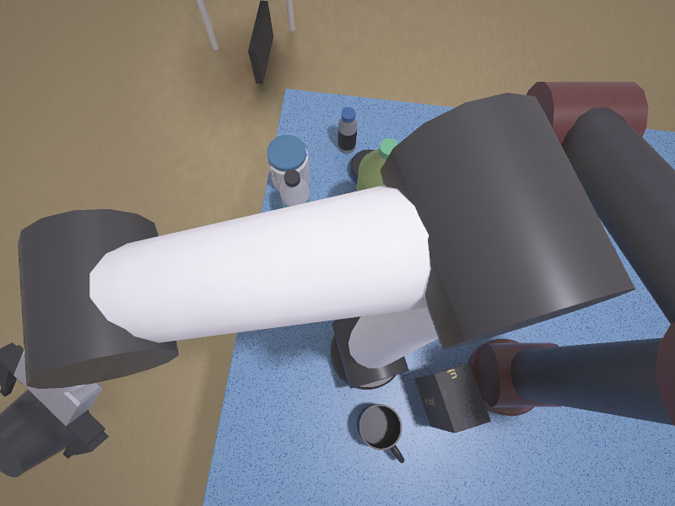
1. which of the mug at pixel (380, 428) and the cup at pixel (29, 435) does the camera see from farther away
The mug
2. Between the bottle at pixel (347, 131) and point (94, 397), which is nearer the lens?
Point (94, 397)
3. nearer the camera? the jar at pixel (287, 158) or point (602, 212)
Point (602, 212)
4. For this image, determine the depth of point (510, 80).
2.052 m
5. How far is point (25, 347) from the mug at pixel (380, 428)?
0.656 m
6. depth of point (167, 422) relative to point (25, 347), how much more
1.232 m
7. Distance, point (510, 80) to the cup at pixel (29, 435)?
2.197 m
